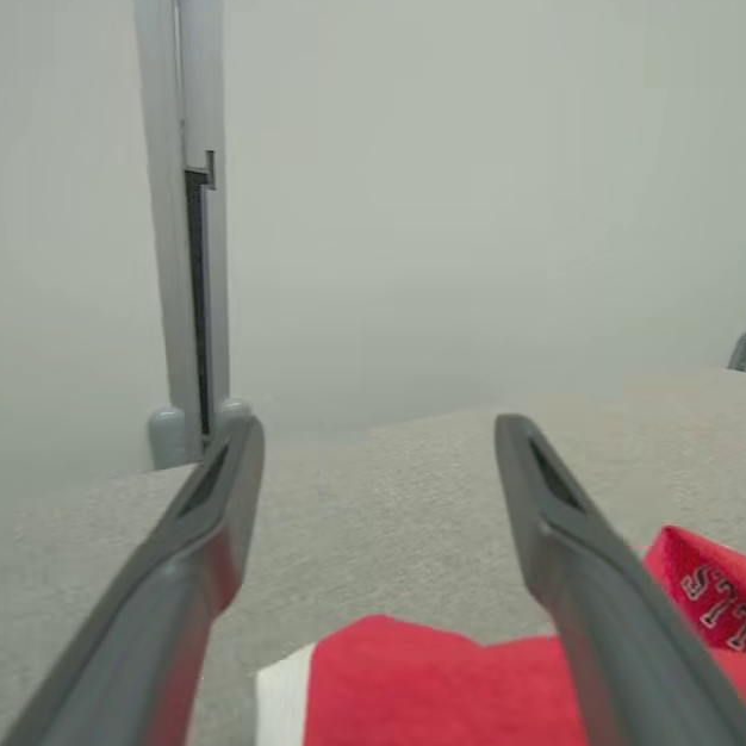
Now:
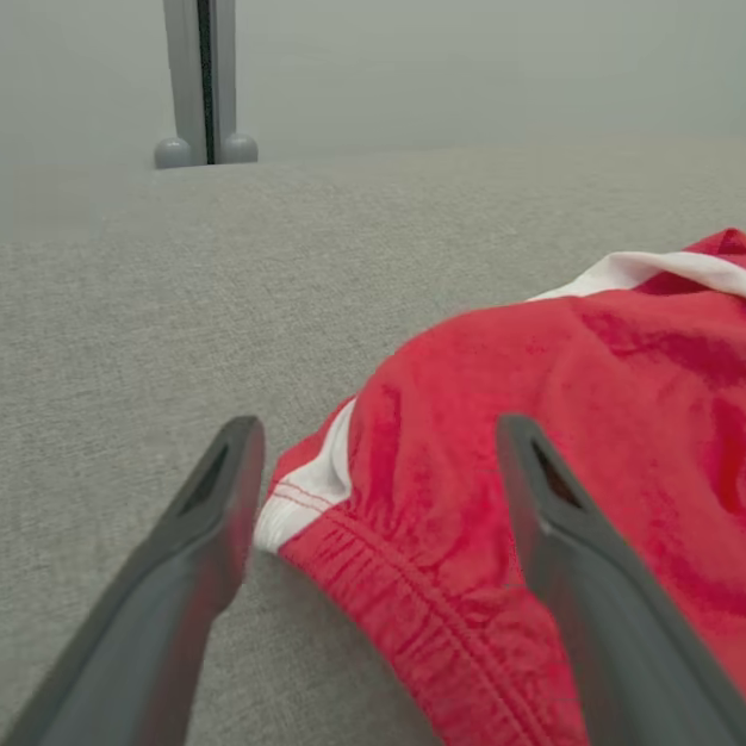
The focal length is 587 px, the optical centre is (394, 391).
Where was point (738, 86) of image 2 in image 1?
[705, 302]
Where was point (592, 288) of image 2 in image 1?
hidden
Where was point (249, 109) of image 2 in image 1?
[244, 372]
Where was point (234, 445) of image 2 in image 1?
on the gripper
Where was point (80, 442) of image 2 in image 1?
out of view
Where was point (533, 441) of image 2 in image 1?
on the gripper
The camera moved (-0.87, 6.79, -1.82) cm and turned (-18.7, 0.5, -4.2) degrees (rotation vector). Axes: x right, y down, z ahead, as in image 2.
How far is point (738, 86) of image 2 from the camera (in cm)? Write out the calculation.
In image 1: (705, 302)
Lens distortion: too large to triangulate
Estimated depth ≈ 93.0 cm
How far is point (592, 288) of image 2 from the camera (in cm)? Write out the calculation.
In image 1: hidden, so can't triangulate
Estimated depth ≈ 25.8 cm
